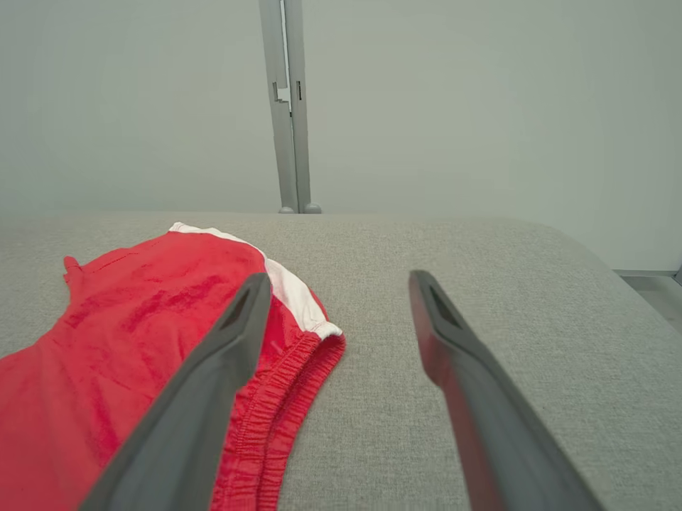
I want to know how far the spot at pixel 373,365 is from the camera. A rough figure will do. The estimated depth of the spot at pixel 373,365 from the camera is 25 centimeters.
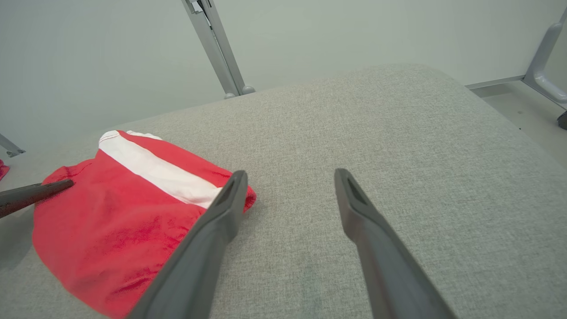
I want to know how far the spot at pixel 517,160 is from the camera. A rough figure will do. The estimated depth of the spot at pixel 517,160 from the camera is 19 centimeters.
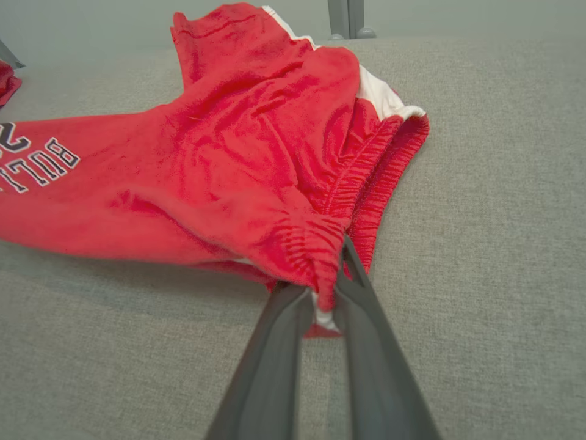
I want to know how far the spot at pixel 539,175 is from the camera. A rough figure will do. The estimated depth of the spot at pixel 539,175 from the camera is 18 centimeters.
